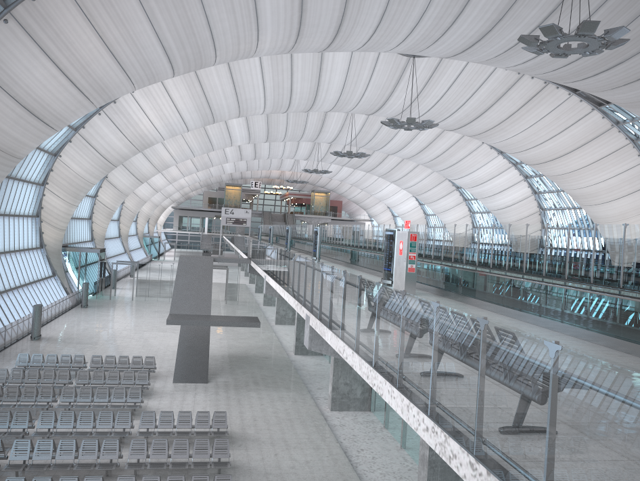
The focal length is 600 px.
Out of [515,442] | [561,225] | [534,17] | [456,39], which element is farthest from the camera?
[456,39]

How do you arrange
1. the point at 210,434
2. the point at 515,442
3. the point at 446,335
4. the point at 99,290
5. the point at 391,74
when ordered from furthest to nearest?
1. the point at 99,290
2. the point at 391,74
3. the point at 210,434
4. the point at 446,335
5. the point at 515,442

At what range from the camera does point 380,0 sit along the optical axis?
1049 inches

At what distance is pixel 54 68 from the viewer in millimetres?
24543

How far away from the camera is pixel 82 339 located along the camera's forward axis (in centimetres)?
3285

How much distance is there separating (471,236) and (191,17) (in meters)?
15.0

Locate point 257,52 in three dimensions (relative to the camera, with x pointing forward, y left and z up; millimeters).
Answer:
(30592, 3194, 9591)

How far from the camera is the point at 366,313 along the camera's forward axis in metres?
7.91

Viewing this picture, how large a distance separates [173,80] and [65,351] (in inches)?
770

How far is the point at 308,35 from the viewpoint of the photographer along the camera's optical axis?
29103 millimetres

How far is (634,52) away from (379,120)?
1334 inches

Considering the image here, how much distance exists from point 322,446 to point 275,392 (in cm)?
614

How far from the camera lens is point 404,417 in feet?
20.5

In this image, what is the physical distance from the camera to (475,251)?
1905 cm

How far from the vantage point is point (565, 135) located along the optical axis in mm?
47677

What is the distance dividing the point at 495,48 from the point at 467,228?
52.4 feet

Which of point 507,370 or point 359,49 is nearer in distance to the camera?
point 507,370

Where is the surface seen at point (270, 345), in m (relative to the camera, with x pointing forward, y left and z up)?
(34.12, 2.78, -5.96)

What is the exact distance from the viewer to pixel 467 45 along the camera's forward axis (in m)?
31.5

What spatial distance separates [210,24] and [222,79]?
15978 millimetres

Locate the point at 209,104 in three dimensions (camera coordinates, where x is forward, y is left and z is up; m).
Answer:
(43.83, 8.07, 9.91)

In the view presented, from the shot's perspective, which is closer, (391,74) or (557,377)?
(557,377)
